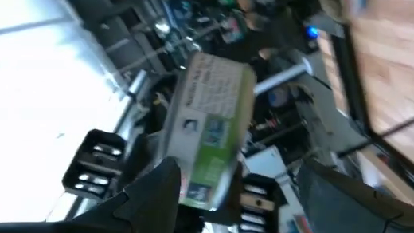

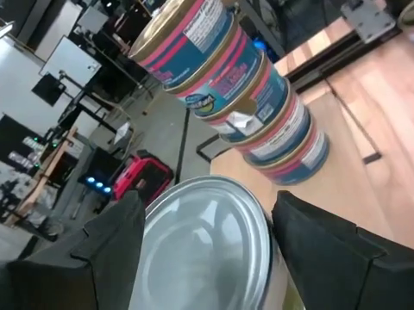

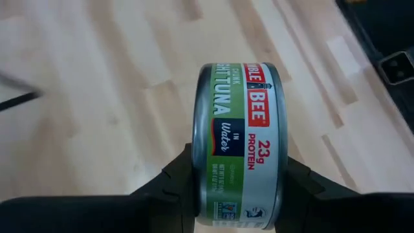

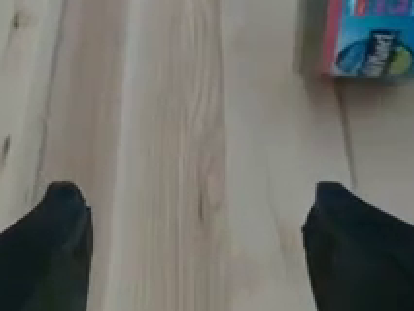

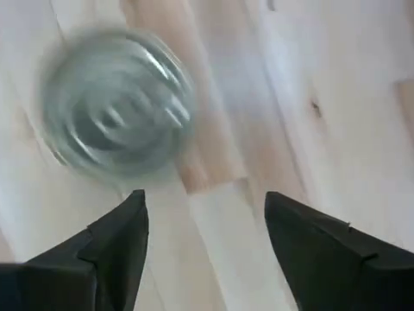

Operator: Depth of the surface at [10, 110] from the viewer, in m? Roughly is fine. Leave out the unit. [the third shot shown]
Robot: 0.3
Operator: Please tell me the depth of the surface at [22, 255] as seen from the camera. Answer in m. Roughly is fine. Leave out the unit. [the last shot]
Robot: 0.2
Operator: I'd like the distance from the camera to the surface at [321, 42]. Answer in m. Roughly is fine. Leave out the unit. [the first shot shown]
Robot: 0.7
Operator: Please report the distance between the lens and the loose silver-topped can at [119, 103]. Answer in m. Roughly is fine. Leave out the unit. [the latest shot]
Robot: 0.2
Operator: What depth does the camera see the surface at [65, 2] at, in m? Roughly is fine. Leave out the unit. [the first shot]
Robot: 3.4
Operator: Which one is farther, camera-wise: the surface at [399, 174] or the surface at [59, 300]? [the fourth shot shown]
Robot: surface at [399, 174]
